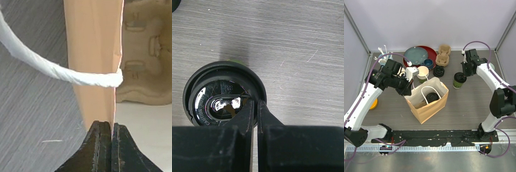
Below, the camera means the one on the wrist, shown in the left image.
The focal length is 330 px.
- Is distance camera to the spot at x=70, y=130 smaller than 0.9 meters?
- Yes
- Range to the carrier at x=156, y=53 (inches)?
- 14.4 inches
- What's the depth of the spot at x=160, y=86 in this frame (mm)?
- 361 millimeters
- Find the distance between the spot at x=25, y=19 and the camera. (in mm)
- 363 millimeters
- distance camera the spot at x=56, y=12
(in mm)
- 366 millimeters
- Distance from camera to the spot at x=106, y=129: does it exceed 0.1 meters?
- Yes
